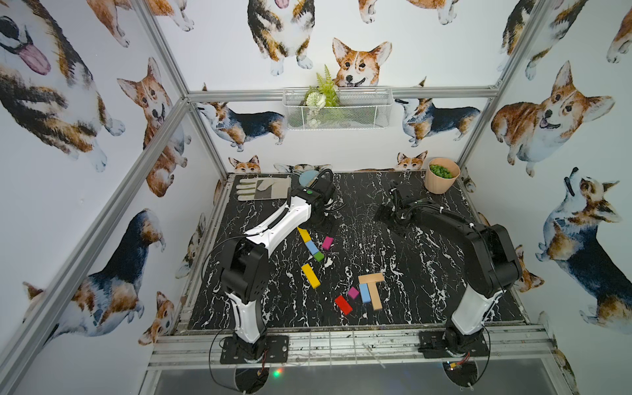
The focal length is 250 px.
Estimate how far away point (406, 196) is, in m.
0.775
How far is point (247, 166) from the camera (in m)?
1.247
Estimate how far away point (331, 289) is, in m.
0.876
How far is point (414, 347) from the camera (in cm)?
76.9
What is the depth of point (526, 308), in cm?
87.1
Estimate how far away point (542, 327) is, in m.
0.795
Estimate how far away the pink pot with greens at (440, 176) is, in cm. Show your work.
True size ≈ 12.5 cm
Endpoints: (426, 172), (455, 180)
Apparent size = sqrt((455 - 426)^2 + (180 - 172)^2) = 30 px
Depth = focal length * true size / apparent size = 250 * 12.5 / 30 = 104.2 cm
